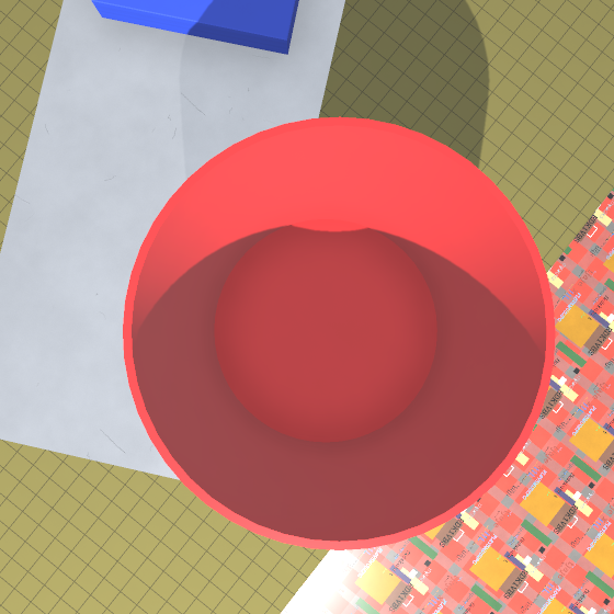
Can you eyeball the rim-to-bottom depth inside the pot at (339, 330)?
Roughly 184mm

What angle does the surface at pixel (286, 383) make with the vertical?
Roughly 90°

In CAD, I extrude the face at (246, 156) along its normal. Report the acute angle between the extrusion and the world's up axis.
Roughly 89°

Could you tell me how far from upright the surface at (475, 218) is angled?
Roughly 2°

